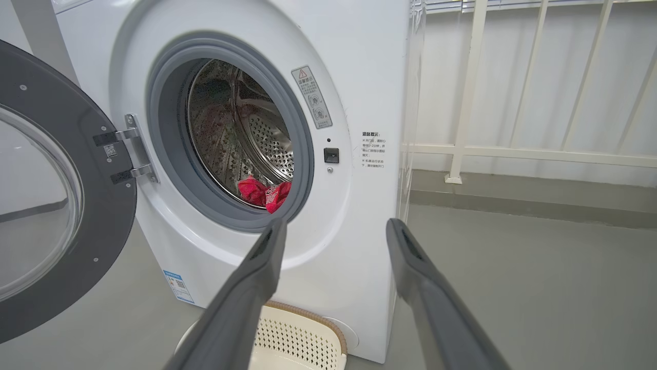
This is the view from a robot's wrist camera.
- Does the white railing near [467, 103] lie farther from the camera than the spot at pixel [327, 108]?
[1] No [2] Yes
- 2
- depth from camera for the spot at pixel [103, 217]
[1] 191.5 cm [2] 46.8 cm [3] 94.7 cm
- 2
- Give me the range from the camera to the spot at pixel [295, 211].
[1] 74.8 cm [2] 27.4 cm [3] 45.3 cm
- 3
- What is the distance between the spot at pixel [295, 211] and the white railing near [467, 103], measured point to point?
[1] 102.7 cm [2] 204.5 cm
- 1
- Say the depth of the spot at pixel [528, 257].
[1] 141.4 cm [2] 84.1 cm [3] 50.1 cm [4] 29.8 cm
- 2
